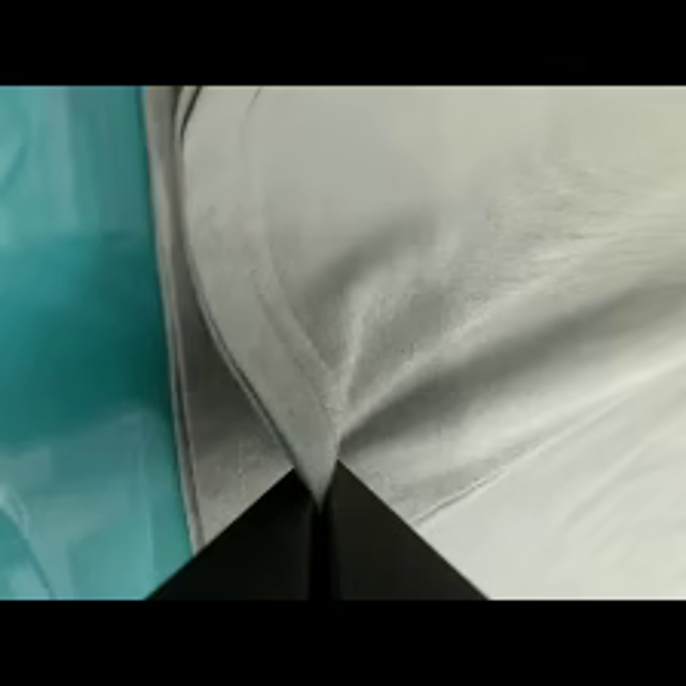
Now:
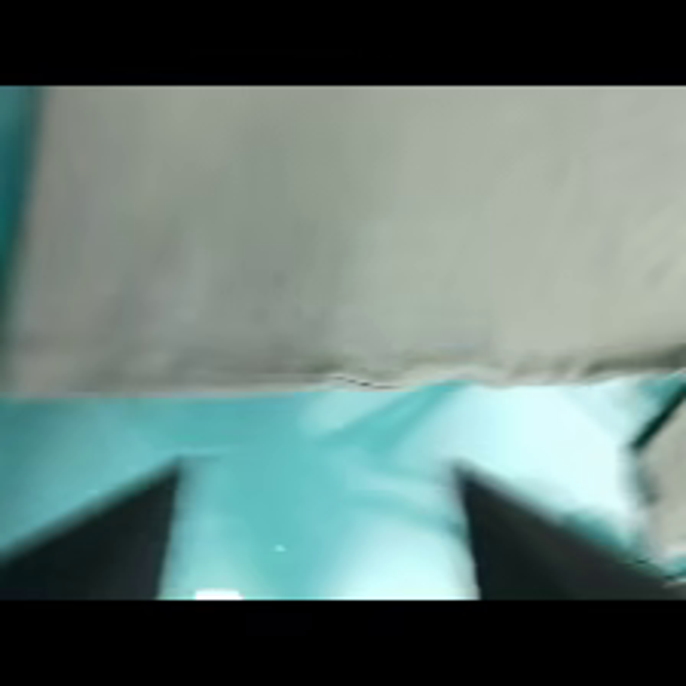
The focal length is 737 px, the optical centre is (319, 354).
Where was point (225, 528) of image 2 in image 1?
out of view
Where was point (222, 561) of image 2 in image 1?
out of view
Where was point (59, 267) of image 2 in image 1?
out of view
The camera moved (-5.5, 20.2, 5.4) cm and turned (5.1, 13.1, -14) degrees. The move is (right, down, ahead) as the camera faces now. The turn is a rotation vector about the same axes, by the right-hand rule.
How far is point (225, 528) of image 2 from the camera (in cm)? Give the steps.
Match in image 1: out of view, so can't triangulate
Depth ≈ 27.1 cm
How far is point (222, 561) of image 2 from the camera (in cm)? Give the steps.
Match in image 1: out of view, so can't triangulate
Depth ≈ 27.8 cm
